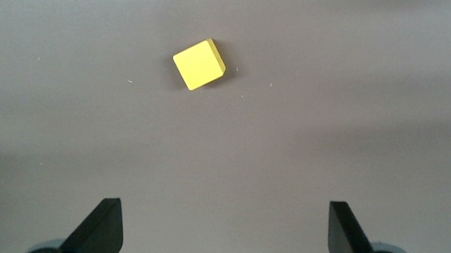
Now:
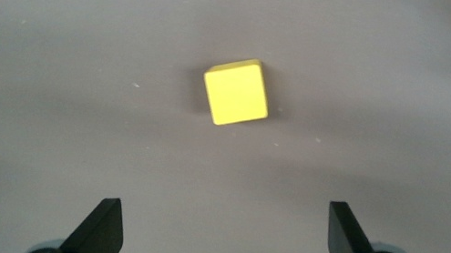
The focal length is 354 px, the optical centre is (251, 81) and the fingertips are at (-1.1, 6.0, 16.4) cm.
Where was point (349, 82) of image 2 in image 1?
[281, 36]
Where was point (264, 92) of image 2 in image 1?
[217, 58]
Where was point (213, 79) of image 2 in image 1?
[179, 58]
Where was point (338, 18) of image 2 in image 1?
out of view
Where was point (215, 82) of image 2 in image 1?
[181, 60]
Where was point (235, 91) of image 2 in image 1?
[198, 62]
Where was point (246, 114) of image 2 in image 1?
[210, 77]
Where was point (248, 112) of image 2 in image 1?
[209, 74]
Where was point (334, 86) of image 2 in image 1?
[271, 41]
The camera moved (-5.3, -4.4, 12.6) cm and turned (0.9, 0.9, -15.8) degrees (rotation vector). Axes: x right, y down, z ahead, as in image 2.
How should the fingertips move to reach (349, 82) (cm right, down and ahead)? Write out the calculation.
Same point in image 1: (281, 36)
Lens distortion: small
Without the rotation = (281, 36) rotated by (-0.9, -0.9, 15.8) degrees = (286, 51)
Disparity in x = 286 - 349 = -63 px
Pixels from centre = 286 - 251 = 35 px
Depth = (focal length × move right - pixels from centre × move ahead) / disparity = (354 × (-5.3) - 35 × 12.6) / (-63) = (-1876.2 - 441) / (-63) = -2317.2 / (-63) = 36.8 cm
Right of the camera = (x - centre x) × depth / focal length = (349 - 251) × 36.8 / 354 = 10.2 cm
Down from the camera = (y - centre y) × depth / focal length = (82 - 81) × 36.8 / 354 = 0.1 cm
Offset = (right, down, depth) - fingertips = (10.2, 0.1, 36.8) - (-1.1, 6.0, 16.4) = (11.3, -5.9, 20.4) cm
Between the fingers? no
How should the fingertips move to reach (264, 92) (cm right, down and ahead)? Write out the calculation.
Same point in image 1: (217, 58)
Lens distortion: small
Without the rotation = (217, 58) rotated by (-0.9, -0.9, 15.8) degrees = (218, 54)
Disparity in x = 218 - 264 = -46 px
Pixels from centre = 218 - 251 = -33 px
Depth = (focal length × move right - pixels from centre × move ahead) / disparity = (354 × (-5.3) - (-33) × 12.6) / (-46) = (-1876.2 - (-415.8)) / (-46) = -1460.4 / (-46) = 31.7 cm
Right of the camera = (x - centre x) × depth / focal length = (264 - 251) × 31.7 / 354 = 1.2 cm
Down from the camera = (y - centre y) × depth / focal length = (92 - 81) × 31.7 / 354 = 1.0 cm
Offset = (right, down, depth) - fingertips = (1.2, 1.0, 31.7) - (-1.1, 6.0, 16.4) = (2.3, -5.0, 15.3) cm
Between the fingers? no
